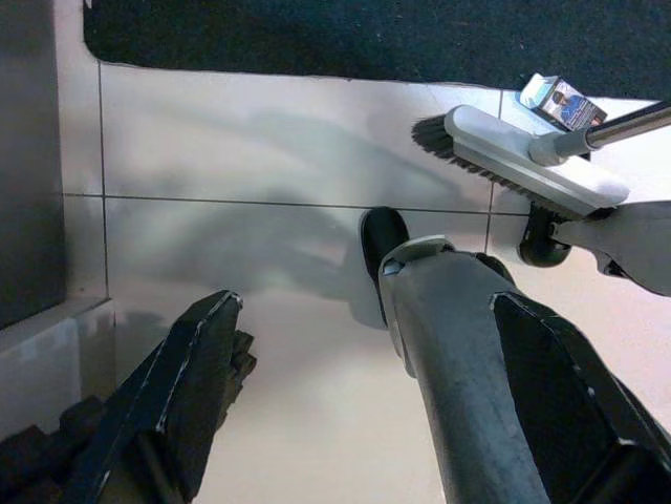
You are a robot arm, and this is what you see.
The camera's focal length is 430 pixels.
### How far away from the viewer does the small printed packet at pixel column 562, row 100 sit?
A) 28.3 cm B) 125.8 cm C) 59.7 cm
C

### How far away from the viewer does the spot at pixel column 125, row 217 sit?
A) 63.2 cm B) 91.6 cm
A

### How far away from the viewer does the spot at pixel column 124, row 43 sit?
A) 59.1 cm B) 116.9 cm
A

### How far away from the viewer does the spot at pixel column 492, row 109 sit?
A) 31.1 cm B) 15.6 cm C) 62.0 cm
C

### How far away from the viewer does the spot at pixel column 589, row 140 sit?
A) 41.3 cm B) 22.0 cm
A

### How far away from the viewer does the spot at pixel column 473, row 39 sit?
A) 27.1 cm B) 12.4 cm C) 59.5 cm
C

